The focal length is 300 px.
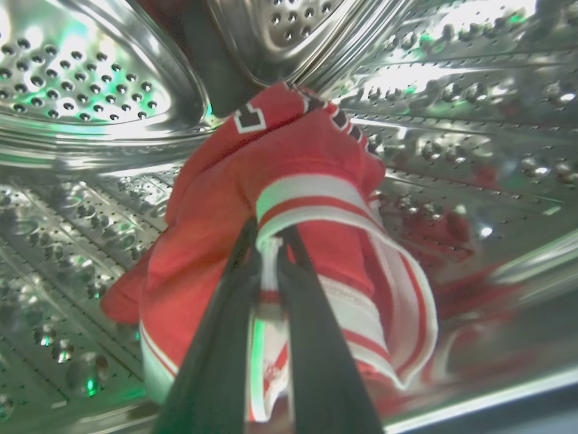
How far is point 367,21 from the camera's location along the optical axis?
284mm

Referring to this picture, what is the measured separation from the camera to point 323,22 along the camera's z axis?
290 millimetres

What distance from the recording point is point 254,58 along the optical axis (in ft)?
0.982

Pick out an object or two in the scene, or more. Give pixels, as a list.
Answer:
- red jersey (282, 163)

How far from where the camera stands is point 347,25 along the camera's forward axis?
29.3cm
